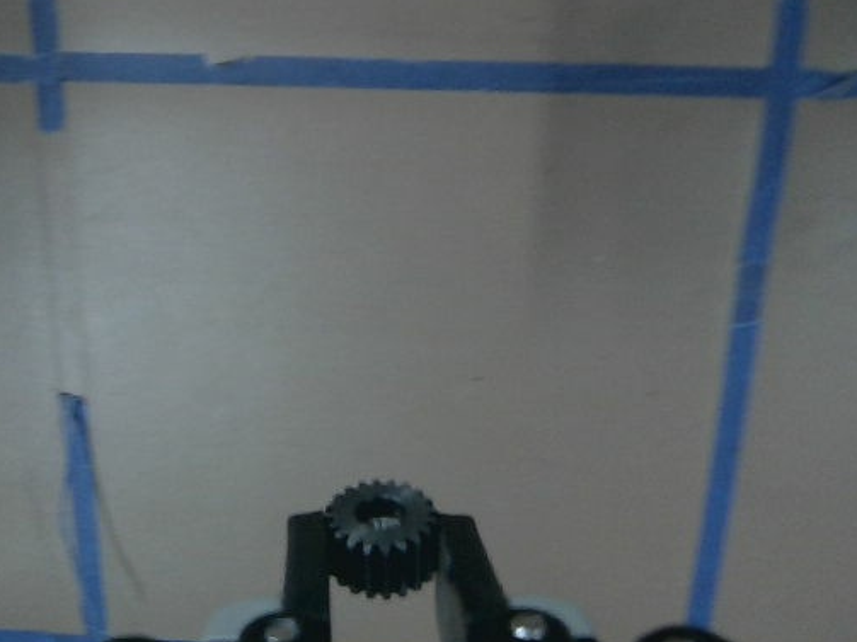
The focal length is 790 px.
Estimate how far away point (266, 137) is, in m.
0.276
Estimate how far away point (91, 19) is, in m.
0.269
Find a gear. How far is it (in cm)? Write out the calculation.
Location: (384, 552)
Opposite edges: (331, 538), (437, 538)
Size in the image = 437 - 331 = 106 px
True size ≈ 1.9 cm
Depth = focal length · true size / size in the image = 790 · 1.9 / 106 = 14.2 cm
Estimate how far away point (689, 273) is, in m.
0.280
